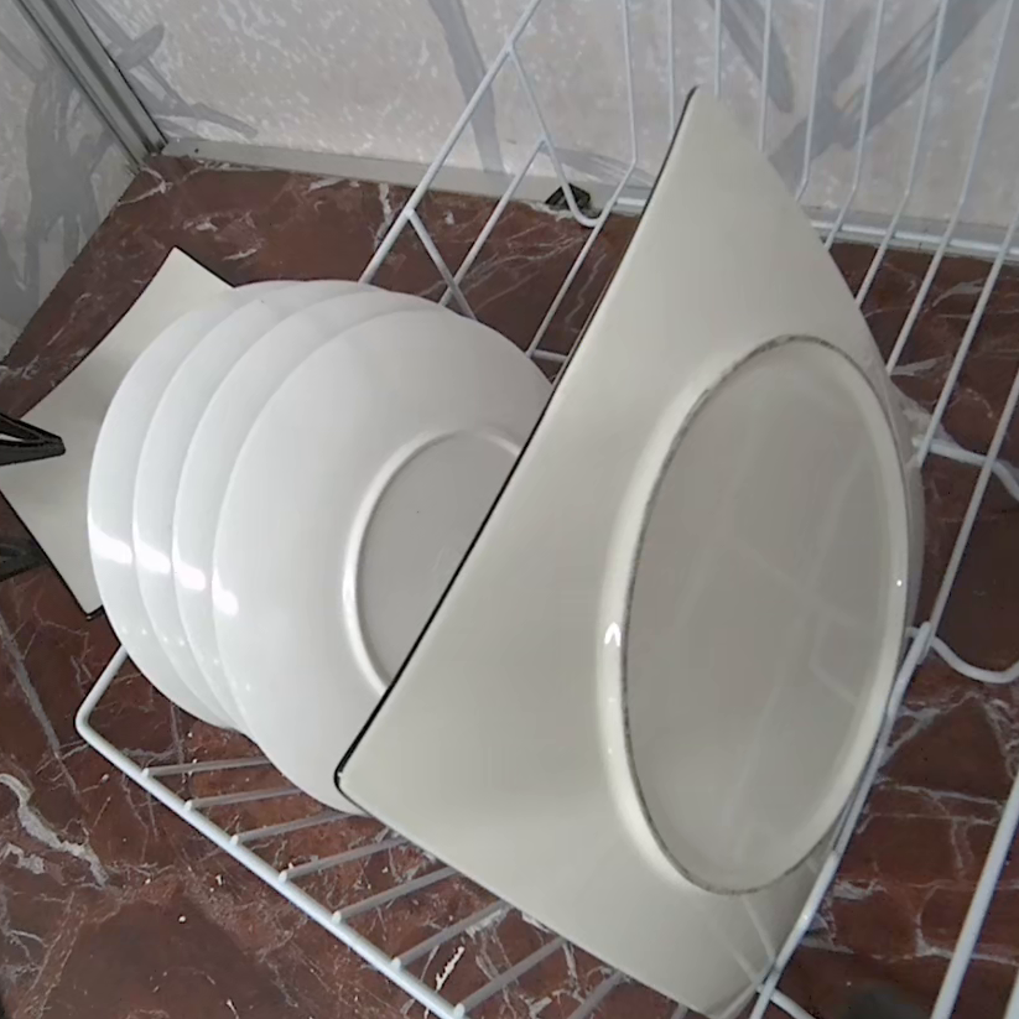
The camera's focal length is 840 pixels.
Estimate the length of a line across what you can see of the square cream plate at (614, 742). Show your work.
Real span ≈ 20.6 cm
Edges: (532, 917), (854, 301)
Span in the image = √((854 − 532)² + (917 − 301)²) = 695 px
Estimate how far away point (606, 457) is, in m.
0.209
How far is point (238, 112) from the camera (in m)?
0.732
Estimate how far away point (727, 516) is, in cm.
23.2
